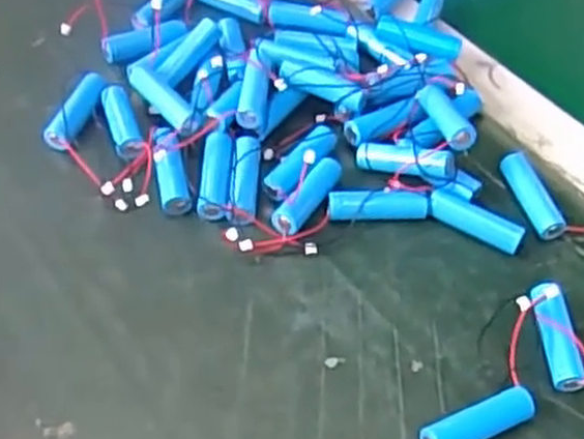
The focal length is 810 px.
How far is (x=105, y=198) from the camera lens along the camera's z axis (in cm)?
39.7

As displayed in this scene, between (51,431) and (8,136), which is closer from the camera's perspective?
(51,431)

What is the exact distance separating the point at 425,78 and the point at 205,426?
21.6cm

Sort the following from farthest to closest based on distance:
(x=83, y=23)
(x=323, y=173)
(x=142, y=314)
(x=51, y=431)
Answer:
(x=83, y=23) > (x=323, y=173) > (x=142, y=314) > (x=51, y=431)

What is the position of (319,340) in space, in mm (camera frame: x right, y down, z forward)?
(12, 54, 360)

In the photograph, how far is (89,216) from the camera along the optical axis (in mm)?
393

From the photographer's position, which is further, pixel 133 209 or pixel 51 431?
pixel 133 209

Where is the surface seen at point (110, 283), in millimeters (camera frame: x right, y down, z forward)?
(-83, 29, 372)

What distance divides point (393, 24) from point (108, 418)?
0.271 meters

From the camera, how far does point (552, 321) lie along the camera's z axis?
35.1 centimetres

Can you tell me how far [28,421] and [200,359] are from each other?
73mm

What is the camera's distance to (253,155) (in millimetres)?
415

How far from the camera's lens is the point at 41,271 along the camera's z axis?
1.224 ft

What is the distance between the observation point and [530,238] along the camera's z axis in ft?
1.316

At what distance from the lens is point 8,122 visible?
1.413 ft

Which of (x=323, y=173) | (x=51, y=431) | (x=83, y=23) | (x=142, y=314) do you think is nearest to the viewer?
(x=51, y=431)

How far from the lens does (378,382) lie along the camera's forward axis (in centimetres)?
34.9

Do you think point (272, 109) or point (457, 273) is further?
point (272, 109)

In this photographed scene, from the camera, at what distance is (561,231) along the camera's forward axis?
0.400 m

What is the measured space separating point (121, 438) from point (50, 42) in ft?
0.808

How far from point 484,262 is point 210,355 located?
5.53 inches

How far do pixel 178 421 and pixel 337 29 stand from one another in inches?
10.00

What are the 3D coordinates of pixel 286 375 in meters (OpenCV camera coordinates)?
(-0.002, 0.067, 0.349)
